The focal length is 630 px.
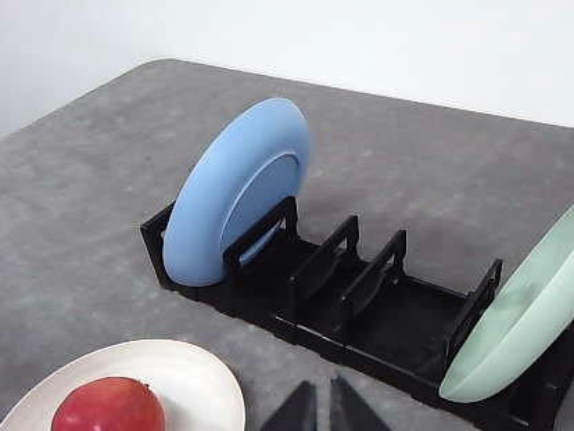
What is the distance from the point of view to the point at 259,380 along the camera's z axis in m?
0.542

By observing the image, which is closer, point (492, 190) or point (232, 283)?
point (232, 283)

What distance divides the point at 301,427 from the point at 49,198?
31.37 inches

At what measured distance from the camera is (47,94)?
1.444 meters

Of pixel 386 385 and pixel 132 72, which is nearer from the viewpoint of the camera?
pixel 386 385

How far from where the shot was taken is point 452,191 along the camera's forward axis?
0.730m

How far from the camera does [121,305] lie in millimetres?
647

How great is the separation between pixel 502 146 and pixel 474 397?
467 millimetres

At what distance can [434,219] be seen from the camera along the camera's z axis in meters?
0.691

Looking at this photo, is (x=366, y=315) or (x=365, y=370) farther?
(x=366, y=315)

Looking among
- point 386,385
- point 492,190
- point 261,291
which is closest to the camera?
point 386,385

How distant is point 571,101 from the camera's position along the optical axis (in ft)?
2.607

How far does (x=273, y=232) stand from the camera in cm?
63.2

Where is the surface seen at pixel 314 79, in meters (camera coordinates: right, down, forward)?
(0.043, -0.215, 1.009)

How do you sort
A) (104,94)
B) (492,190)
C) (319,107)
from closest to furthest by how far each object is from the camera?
1. (492,190)
2. (319,107)
3. (104,94)

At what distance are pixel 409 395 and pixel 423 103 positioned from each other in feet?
1.720

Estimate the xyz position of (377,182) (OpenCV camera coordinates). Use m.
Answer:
(0.112, -0.041, 0.768)

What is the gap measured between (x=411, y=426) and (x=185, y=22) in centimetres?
82.9

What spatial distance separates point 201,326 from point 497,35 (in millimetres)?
525

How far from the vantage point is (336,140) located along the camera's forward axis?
33.90 inches

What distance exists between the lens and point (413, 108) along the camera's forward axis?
907 mm

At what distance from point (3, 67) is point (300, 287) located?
3.941 ft

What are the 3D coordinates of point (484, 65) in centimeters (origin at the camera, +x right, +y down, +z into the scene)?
(26.3, -19.9, 83.5)
